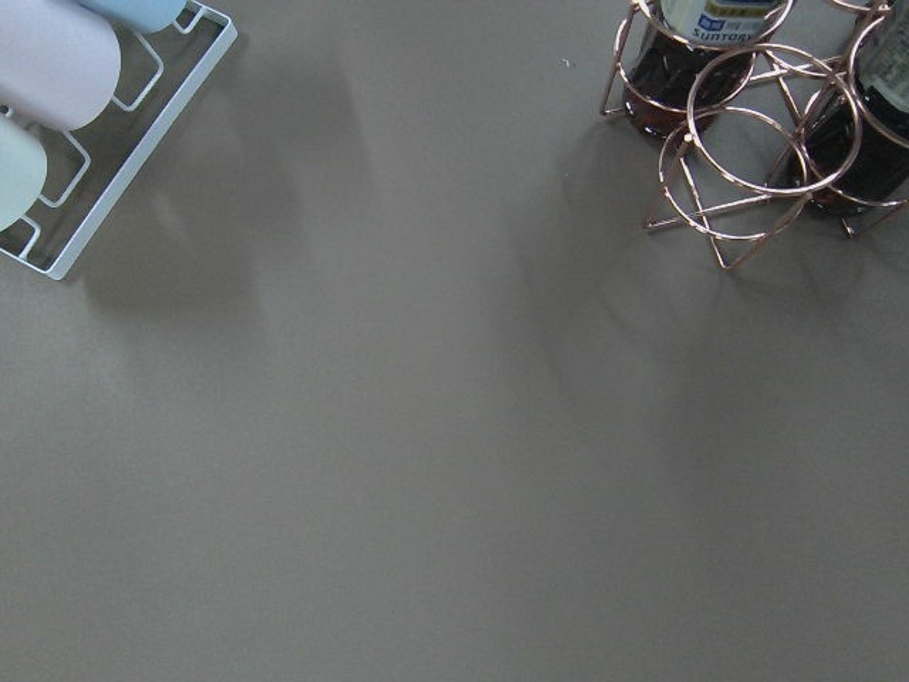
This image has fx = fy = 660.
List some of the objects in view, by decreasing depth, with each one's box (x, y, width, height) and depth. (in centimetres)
1. white cup rack: [0, 0, 237, 280]; 47.2 cm
2. dark glass bottle: [624, 0, 159, 138]; 40.1 cm
3. dark glass bottle: [805, 4, 104, 212]; 37.9 cm
4. light blue cup: [0, 115, 47, 115]; 37.0 cm

